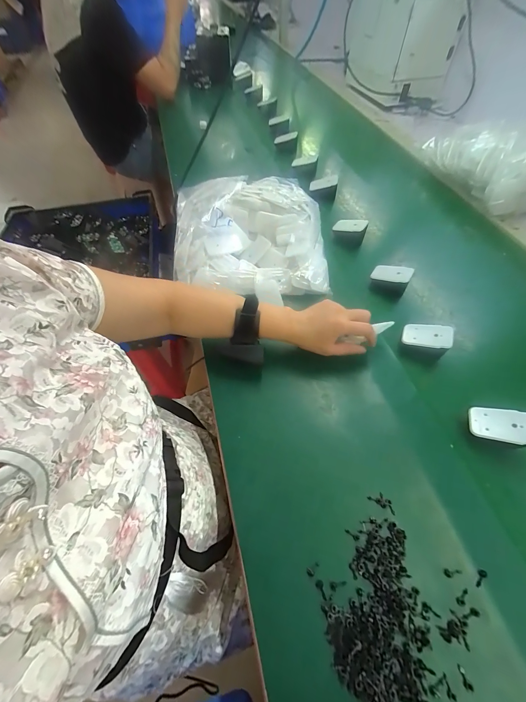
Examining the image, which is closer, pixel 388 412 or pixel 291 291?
pixel 388 412

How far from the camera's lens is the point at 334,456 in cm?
38.4

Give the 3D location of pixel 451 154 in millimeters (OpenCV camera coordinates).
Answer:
(438, -455, 658)

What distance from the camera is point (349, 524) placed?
0.339 m

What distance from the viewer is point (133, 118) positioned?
98.0cm

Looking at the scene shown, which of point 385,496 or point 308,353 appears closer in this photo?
point 385,496

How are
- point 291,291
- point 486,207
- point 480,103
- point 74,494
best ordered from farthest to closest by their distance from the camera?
point 480,103
point 486,207
point 291,291
point 74,494

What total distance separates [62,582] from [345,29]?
1500mm

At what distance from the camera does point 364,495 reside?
354 millimetres

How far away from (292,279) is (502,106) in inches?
33.45

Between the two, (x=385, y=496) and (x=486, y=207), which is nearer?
(x=385, y=496)

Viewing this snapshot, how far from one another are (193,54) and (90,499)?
128.8 cm

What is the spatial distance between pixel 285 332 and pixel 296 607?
0.319m

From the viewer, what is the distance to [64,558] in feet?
0.557

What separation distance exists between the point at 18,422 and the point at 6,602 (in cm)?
9.0

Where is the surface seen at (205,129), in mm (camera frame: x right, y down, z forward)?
(-170, -655, 842)

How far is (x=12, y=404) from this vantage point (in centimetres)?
16.7

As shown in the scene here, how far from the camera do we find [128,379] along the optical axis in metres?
0.257

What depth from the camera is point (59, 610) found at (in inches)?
6.33

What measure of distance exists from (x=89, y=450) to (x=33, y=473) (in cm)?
4.8

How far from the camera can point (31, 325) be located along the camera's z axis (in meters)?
0.204

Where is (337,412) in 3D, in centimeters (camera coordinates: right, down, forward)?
(10.7, 8.9, 40.9)

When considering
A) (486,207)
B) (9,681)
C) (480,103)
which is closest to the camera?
(9,681)
